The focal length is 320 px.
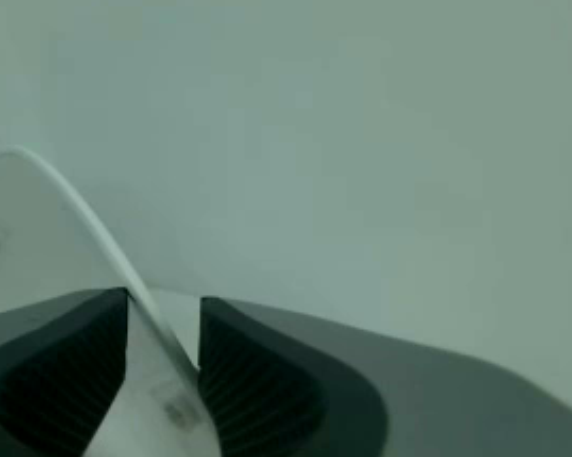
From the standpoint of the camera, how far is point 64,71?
0.418 metres

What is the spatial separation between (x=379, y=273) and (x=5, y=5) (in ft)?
2.687

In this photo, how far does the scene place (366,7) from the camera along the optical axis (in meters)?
0.245

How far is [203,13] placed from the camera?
0.292 m

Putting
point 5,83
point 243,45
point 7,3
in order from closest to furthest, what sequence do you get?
1. point 243,45
2. point 7,3
3. point 5,83

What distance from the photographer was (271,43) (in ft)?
0.957

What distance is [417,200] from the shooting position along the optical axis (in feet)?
1.106

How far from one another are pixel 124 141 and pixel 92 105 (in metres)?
0.091

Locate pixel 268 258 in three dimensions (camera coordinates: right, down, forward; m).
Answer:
(-0.023, 0.042, 0.467)

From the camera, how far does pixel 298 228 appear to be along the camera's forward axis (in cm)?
41.8

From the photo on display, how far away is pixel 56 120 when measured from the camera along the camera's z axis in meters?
0.497

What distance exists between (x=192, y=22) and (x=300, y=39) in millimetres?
132

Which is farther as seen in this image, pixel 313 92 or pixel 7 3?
pixel 7 3

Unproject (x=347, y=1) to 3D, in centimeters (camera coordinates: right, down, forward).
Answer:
(6.7, -19.2, 24.6)

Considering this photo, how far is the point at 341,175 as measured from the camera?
0.353 metres

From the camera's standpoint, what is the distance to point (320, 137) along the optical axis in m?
0.336

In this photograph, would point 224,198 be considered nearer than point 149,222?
Yes

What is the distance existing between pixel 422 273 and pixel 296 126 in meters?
0.217

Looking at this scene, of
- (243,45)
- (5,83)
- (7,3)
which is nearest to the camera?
(243,45)

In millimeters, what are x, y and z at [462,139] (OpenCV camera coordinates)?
(163, -71, 286)

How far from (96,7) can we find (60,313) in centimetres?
46.0

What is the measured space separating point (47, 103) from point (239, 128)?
44.4 cm
